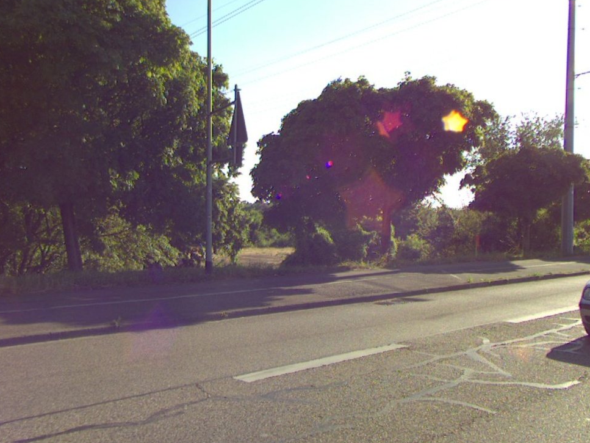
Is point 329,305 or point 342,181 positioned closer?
point 329,305

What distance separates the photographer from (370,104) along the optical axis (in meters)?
17.2

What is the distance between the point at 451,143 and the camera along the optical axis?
20.4 m

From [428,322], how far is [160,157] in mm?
6897

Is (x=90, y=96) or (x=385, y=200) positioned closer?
(x=90, y=96)

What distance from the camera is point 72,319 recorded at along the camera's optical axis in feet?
27.2

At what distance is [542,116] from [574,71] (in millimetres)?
6219

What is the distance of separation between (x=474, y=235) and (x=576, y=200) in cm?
574

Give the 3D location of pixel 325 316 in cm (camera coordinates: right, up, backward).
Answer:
(47, -149, -999)

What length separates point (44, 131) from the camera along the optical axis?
11.0 metres

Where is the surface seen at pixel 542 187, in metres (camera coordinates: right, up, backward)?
(9.83, 1.29, -25.78)

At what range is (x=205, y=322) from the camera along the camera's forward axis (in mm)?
9179

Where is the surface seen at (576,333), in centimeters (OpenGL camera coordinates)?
(385, -150, -893)

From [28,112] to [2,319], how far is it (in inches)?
168

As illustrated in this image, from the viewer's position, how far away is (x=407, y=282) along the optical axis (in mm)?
14535

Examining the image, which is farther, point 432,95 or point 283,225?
point 283,225

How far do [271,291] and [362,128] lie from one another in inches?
287

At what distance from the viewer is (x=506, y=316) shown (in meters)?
10.5

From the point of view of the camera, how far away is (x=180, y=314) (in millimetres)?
9202

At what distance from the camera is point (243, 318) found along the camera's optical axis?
9.68 m

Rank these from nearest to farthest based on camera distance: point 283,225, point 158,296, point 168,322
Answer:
point 168,322
point 158,296
point 283,225

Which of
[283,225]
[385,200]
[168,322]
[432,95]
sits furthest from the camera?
[385,200]

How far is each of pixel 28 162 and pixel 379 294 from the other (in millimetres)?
7408
